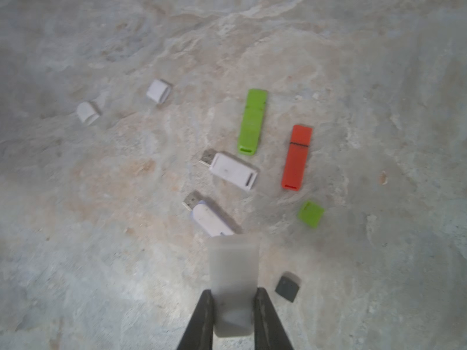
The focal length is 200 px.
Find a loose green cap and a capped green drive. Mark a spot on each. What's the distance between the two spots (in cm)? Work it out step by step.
Loose green cap: pixel (310, 213), depth ~ 17.7 cm
Capped green drive: pixel (253, 121), depth ~ 18.9 cm
Difference in the image plane ~ 9.6 cm
Depth difference = 18.9 - 17.7 = 1.2 cm
Straight-line distance = sqrt(difference in the image plane**2 + depth difference**2) = sqrt(9.6**2 + 1.2**2) = 9.7 cm
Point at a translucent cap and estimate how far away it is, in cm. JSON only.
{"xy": [233, 260], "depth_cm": 8.1}
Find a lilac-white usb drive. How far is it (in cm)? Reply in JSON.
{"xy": [209, 218], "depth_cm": 19.0}
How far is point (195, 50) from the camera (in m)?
0.21
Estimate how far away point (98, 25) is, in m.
0.23
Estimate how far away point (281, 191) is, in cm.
18.7
